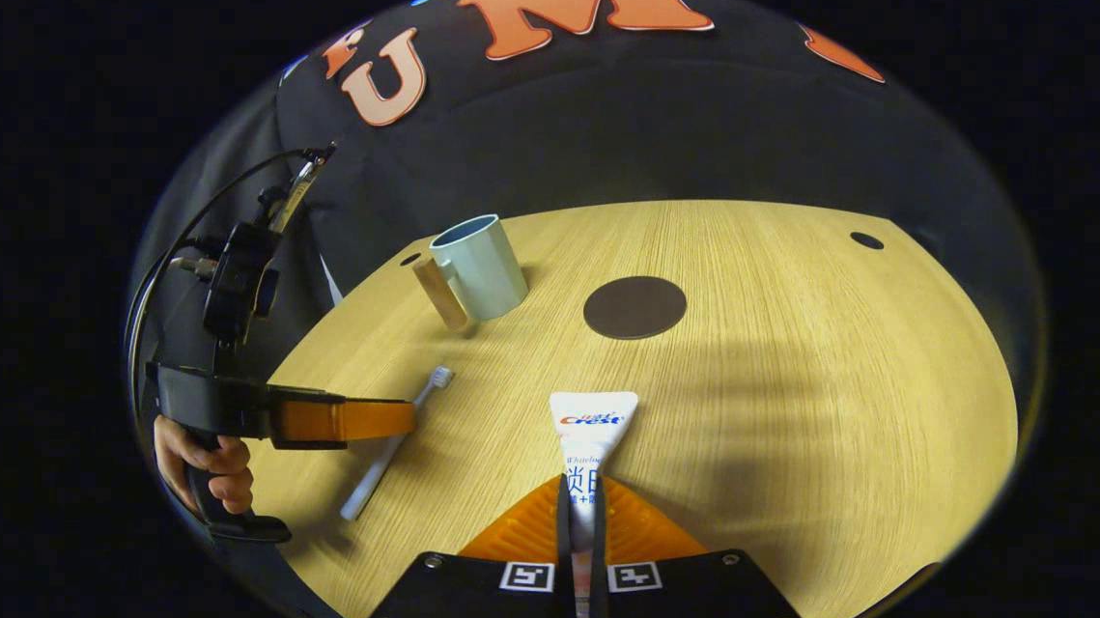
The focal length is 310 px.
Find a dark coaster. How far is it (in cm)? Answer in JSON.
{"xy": [636, 305], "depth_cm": 25.7}
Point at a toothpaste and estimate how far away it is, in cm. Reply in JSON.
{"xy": [589, 414], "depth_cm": 17.2}
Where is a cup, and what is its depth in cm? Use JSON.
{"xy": [473, 262], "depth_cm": 25.6}
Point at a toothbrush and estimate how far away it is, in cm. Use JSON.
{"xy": [443, 373], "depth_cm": 24.8}
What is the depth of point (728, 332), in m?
0.21
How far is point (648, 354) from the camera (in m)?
0.21
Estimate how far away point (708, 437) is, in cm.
15.7
